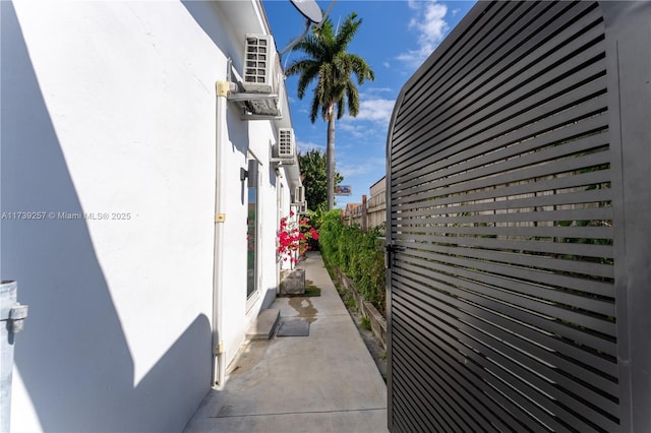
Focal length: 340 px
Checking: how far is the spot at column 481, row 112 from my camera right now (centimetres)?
Roughly 191.0 cm

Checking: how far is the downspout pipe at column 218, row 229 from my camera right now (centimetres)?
Roughly 282.3 cm

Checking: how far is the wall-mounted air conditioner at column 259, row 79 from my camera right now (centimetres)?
Roughly 293.6 cm

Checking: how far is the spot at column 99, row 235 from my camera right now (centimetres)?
Roughly 198.0 cm

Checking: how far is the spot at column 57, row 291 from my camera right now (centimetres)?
Roughly 185.0 cm

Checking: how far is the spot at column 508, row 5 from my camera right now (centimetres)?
Roughly 182.5 cm

